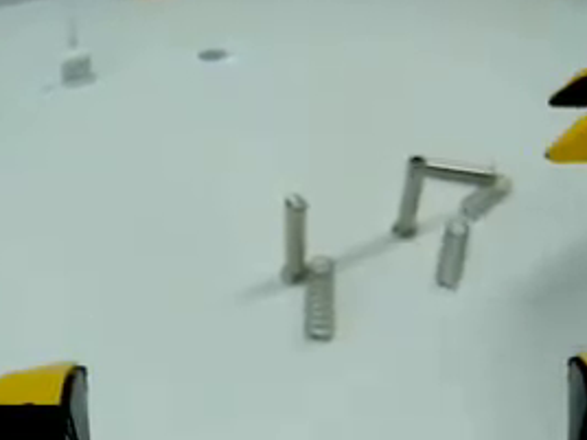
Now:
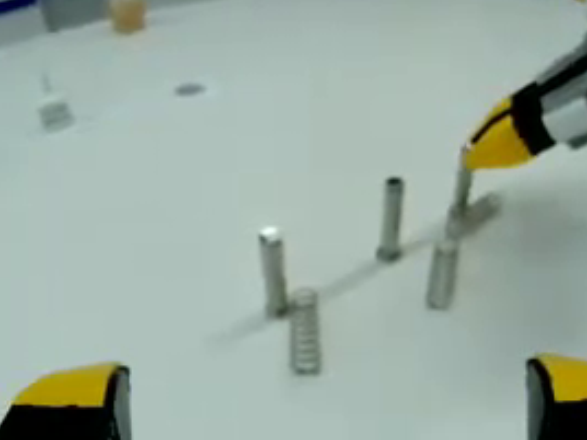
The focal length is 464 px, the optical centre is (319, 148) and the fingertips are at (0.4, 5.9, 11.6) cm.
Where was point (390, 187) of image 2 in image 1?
[413, 164]
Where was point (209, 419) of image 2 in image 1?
[219, 378]
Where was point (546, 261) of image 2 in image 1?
[555, 251]
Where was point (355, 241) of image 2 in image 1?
[373, 213]
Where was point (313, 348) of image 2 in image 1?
[328, 315]
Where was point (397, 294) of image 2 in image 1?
[408, 270]
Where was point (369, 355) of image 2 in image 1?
[380, 326]
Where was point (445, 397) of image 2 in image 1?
[451, 373]
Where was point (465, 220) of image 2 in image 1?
[478, 202]
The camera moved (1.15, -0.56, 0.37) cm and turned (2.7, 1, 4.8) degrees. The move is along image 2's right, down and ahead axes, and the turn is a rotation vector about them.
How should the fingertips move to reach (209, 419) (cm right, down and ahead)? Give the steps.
Match in image 1: (219, 378)
Lens distortion: too large to triangulate
Depth by eye ≈ 19.6 cm
Right of the camera ≈ -5.4 cm
Down from the camera ≈ 13.3 cm
From the fingertips = (right, down, depth) - fingertips = (-5.4, 13.3, 19.6) - (0.4, 5.9, 11.6) = (-5.8, 7.4, 8.0) cm
If I closed now, would that point be between the fingertips? no
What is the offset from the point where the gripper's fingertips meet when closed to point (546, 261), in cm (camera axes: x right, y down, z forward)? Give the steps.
Match in image 1: (555, 251)
Lens distortion: too large to triangulate
Depth by eye ≈ 28.3 cm
Right of the camera ≈ 15.5 cm
Down from the camera ≈ 7.7 cm
From the fingertips = (right, down, depth) - fingertips = (15.5, 7.7, 28.3) - (0.4, 5.9, 11.6) = (15.1, 1.8, 16.7) cm
If I closed now, would that point be between the fingertips? no
